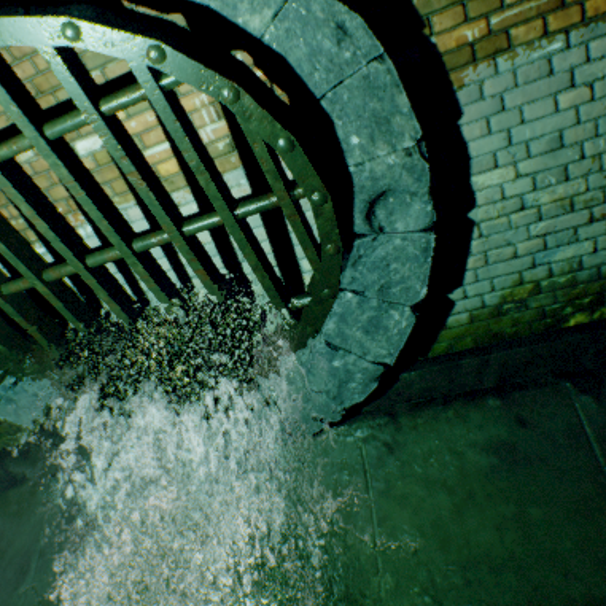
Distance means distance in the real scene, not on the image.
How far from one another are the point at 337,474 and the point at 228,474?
776 mm

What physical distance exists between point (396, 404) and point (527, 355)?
85cm

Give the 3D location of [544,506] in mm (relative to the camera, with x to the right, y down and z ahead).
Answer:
(1260, 1054, 2887)

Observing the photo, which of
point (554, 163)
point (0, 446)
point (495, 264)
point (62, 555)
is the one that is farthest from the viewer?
point (0, 446)

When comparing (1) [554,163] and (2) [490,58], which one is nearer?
(2) [490,58]

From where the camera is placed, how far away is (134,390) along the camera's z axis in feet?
11.5

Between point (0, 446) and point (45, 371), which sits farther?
point (0, 446)

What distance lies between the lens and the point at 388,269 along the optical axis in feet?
8.85

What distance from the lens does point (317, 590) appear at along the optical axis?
9.76ft

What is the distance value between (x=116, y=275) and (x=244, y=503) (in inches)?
67.1

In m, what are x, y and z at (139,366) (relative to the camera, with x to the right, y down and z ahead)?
(-1.14, 0.42, 3.49)

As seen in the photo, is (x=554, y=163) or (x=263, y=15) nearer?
(x=263, y=15)

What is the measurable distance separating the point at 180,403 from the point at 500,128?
253cm

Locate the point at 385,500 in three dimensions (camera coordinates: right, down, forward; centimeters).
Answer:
(47, 115, 317)

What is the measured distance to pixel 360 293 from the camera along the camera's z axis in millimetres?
2801

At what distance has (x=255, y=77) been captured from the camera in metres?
2.13

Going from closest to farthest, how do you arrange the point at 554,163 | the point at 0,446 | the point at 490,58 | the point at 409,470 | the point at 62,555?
1. the point at 490,58
2. the point at 554,163
3. the point at 409,470
4. the point at 62,555
5. the point at 0,446

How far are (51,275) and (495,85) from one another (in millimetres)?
2528

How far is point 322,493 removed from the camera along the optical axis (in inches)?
131

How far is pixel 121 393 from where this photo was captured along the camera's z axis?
348cm

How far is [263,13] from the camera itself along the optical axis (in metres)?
2.02

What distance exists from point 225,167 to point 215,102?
36 centimetres

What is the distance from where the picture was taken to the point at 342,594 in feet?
9.58
